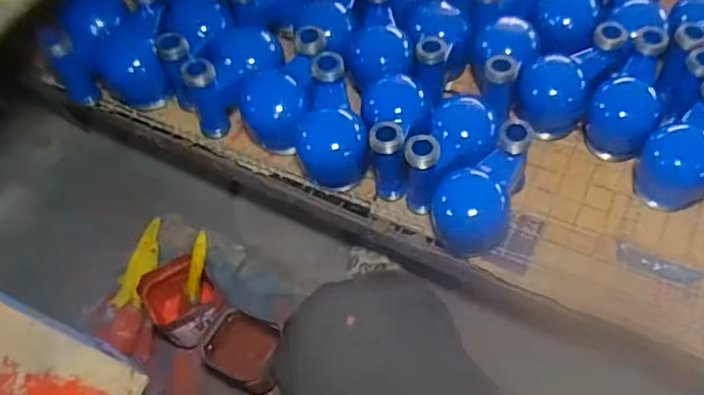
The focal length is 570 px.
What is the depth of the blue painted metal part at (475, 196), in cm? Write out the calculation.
Endpoints: (513, 118), (472, 257)
Physical size ≈ 18.0 cm
Apparent size = sqrt((513 - 472)^2 + (257 - 118)^2) = 145 px
Depth = focal length * physical size / apparent size = 570 * 18.0 / 145 = 70.8 cm
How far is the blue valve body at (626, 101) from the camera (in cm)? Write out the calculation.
Endpoints: (668, 33), (590, 150)
Physical size ≈ 18.8 cm
Apparent size = sqrt((668 - 590)^2 + (150 - 33)^2) = 141 px
Depth = focal length * physical size / apparent size = 570 * 18.8 / 141 = 76.0 cm
